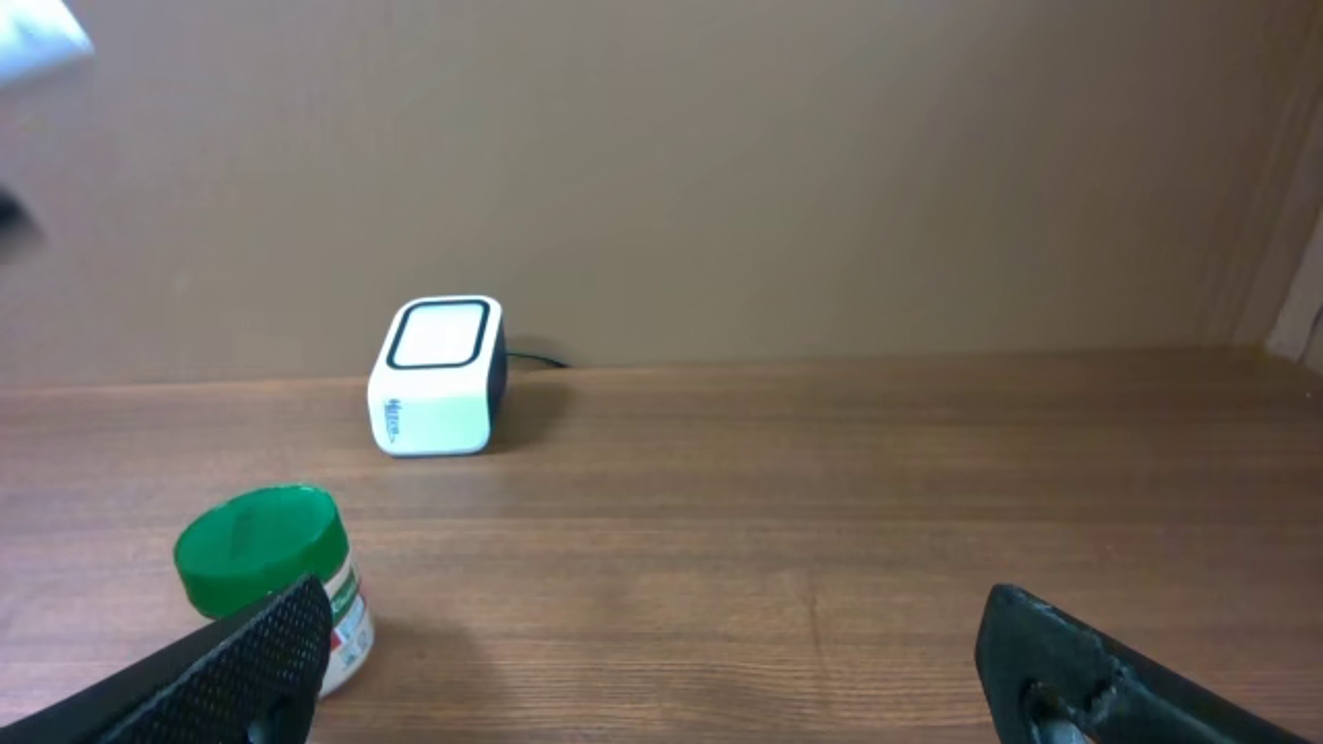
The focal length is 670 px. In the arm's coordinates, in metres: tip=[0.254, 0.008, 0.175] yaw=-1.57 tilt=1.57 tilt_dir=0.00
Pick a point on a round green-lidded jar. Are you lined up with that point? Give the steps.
Round green-lidded jar: pixel (259, 559)
Spot straight below the gripper: below the picture
Error right in the picture ≈ -0.170 m
Error up in the picture ≈ 0.145 m
Picture right, in the arm's axes = (cos(yaw), sin(yaw)) = (cos(-1.57), sin(-1.57)) = (0.001, -1.000)
Picture up, in the arm's axes = (-sin(yaw), cos(yaw)) = (1.000, 0.001)
Move = error right × picture right + error up × picture up = -0.170 × (0.001, -1.000) + 0.145 × (1.000, 0.001) = (0.145, 0.170) m
Target = tip + move = (0.254, 0.008) + (0.145, 0.170) = (0.399, 0.178) m
Distance to move = √(0.145² + 0.170²) = 0.223 m
Lined up (within 0.02 m)? 0.223 ≥ 0.02, so no
